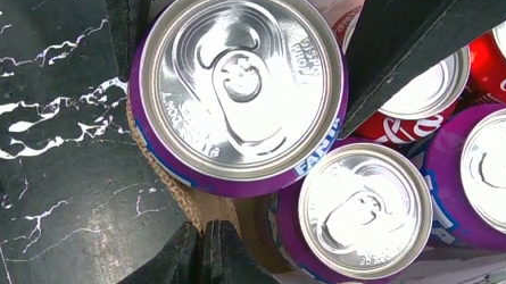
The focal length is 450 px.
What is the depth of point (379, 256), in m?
0.18
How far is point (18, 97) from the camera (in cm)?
29.4
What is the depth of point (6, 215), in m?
0.28
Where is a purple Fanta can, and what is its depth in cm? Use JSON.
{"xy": [239, 84], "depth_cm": 12.0}
